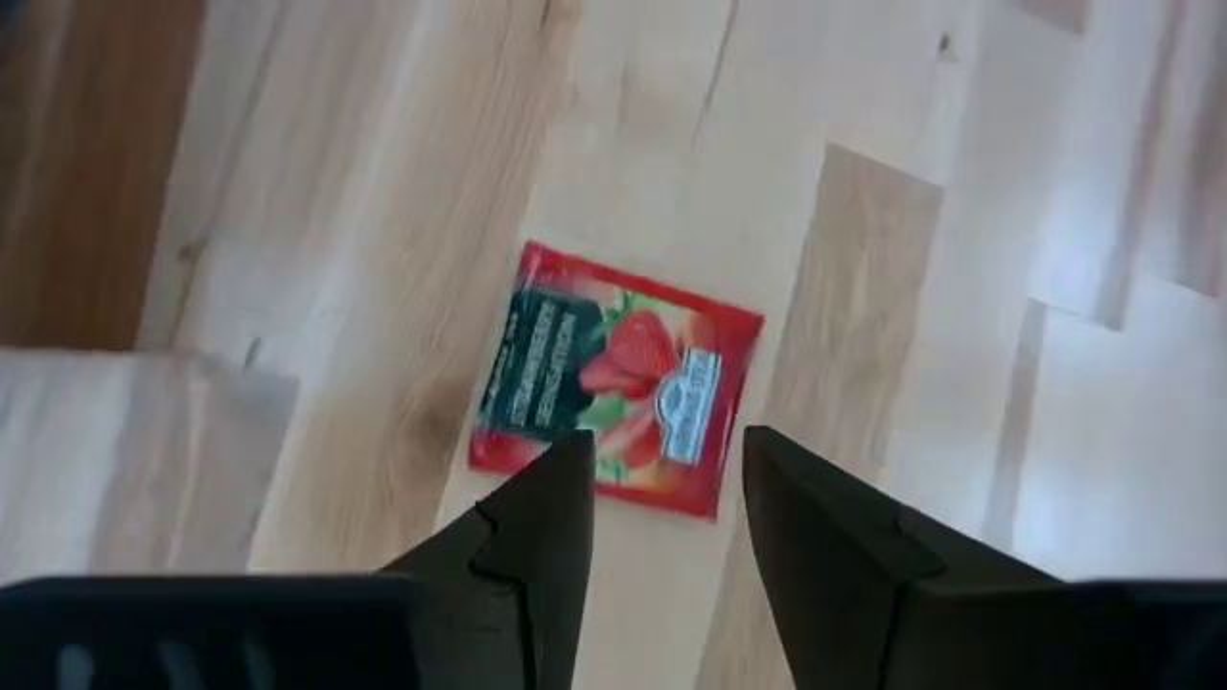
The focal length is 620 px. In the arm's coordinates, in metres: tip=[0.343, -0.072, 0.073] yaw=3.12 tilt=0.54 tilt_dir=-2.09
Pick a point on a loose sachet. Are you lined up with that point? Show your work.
Loose sachet: at (614, 407)
Going straight down, the gripper lands at: (584, 446)
Error right in the picture ≈ 0.008 m
Error up in the picture ≈ 0.011 m
Picture right, in the arm's axes = (cos(yaw), sin(yaw)) = (cos(3.12), sin(3.12)) = (-1.000, 0.022)
Picture up, in the arm's axes = (-sin(yaw), cos(yaw)) = (-0.022, -1.000)
Move = error right × picture right + error up × picture up = 0.008 × (-1.000, 0.022) + 0.011 × (-0.022, -1.000) = (-0.008, -0.011) m
Target = tip + move = (0.343, -0.072) + (-0.008, -0.011) = (0.335, -0.083) m
Distance to move = √((-0.008)² + (-0.011)²) = 0.014 m
Lined up (within 0.02 m)? 0.014 < 0.02, so yes
